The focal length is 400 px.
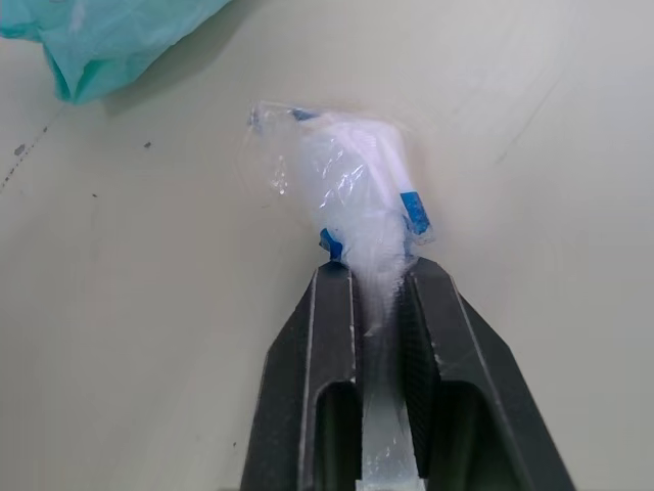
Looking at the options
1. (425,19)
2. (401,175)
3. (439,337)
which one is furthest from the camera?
(425,19)

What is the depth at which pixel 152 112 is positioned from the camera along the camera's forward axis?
12.5cm

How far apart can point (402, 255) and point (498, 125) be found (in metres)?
0.059

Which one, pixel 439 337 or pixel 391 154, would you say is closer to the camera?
pixel 439 337

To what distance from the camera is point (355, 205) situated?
8.7 cm

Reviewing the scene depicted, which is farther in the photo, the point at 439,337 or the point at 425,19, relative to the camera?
the point at 425,19

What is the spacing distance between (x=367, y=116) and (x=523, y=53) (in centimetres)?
5.3

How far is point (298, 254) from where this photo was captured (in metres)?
0.108

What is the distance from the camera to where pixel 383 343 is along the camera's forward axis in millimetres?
77

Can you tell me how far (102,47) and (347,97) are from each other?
71mm

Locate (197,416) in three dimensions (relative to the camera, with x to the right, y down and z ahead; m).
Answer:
(-0.034, 0.044, 0.102)

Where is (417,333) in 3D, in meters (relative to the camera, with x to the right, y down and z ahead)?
(0.015, 0.015, 0.068)

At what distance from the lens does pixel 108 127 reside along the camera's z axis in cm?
12.5

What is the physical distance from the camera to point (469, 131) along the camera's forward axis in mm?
114

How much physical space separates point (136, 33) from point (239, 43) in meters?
0.031

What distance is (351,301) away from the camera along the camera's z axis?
73 millimetres

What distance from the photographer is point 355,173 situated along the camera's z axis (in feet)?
0.294

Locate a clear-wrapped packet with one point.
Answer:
(354, 184)
